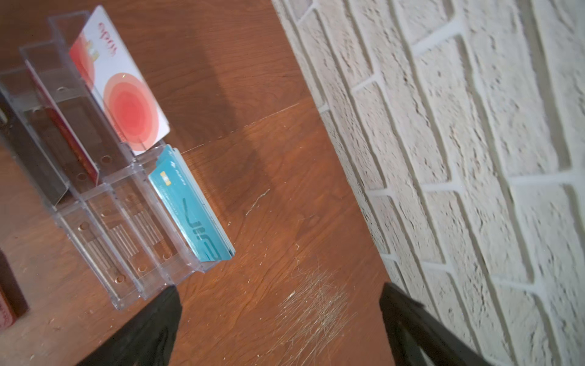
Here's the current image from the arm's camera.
Along the gripper's pointing direction, how far is the fingertip plane from the teal credit card @ <171, 178>?
(A) 0.126 m
(B) 0.083 m
B
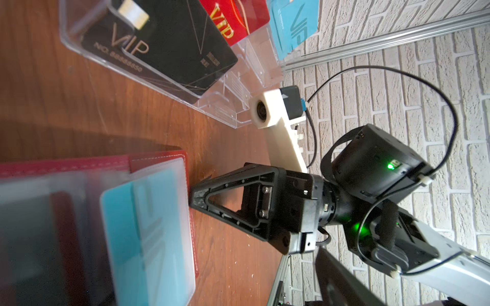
Along the gripper's pointing direction, how far is the fingertip plane from the black VIP card @ <181, 43>?
(A) 0.010 m
(B) 0.018 m
(C) 0.033 m
(D) 0.059 m
D
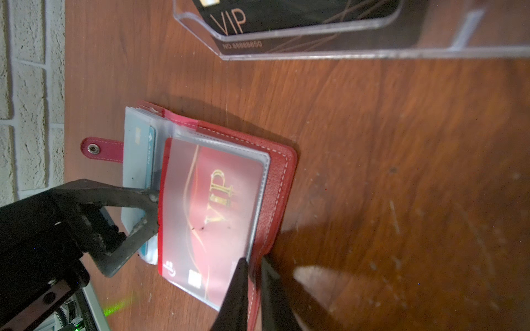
Along the gripper's pointing direction, how far is the fingertip plane from the black VIP card @ <232, 16>?
(A) 0.289 m
(B) 0.140 m
(C) 0.032 m
(D) 0.067 m
C
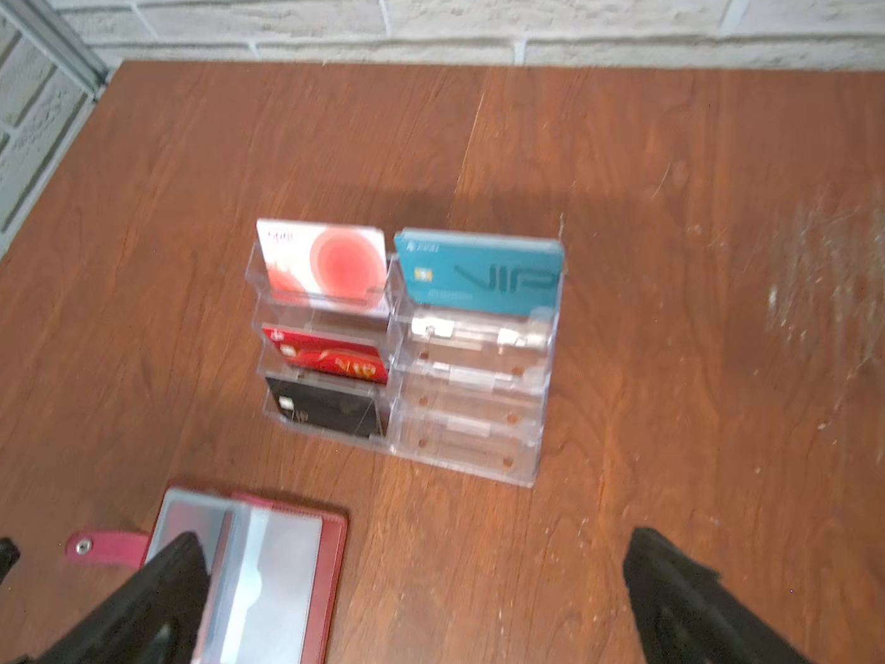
Along the gripper's pointing direction, how far is the fingertip plane from the red card @ <323, 353>?
(A) 0.104 m
(B) 0.189 m
B
